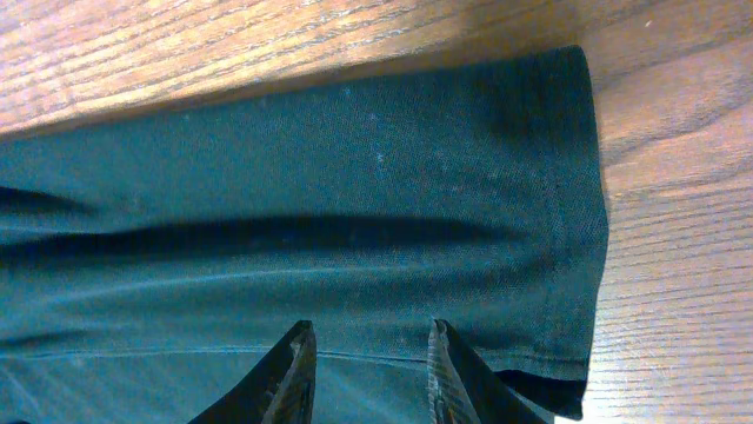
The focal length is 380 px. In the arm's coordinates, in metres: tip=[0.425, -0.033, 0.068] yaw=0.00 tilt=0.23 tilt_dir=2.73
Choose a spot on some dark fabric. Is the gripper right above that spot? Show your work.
Dark fabric: pixel (365, 206)
Where the gripper would land: (410, 235)
Gap right in the image ≈ -0.020 m
Gap up in the image ≈ 0.011 m
Image right, in the arm's axes = (cos(yaw), sin(yaw)) = (cos(0.00), sin(0.00)) = (1.000, 0.000)
Image up, in the arm's axes = (-sin(yaw), cos(yaw)) = (0.000, 1.000)
Move = gap right × image right + gap up × image up = -0.020 × (1.000, 0.000) + 0.011 × (0.000, 1.000) = (-0.020, 0.011) m
Goal = tip + move = (0.425, -0.033) + (-0.020, 0.011) = (0.405, -0.022) m
Distance to move = √((-0.020)² + 0.011²) = 0.023 m
Lined up (within 0.02 m)? 0.023 ≥ 0.02, so no
